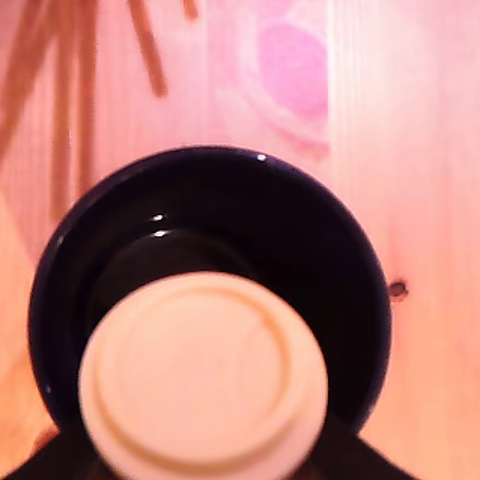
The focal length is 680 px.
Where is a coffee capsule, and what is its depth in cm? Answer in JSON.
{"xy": [205, 387], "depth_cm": 9.3}
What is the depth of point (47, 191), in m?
0.251
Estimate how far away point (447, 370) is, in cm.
25.5
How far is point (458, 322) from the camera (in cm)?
25.7
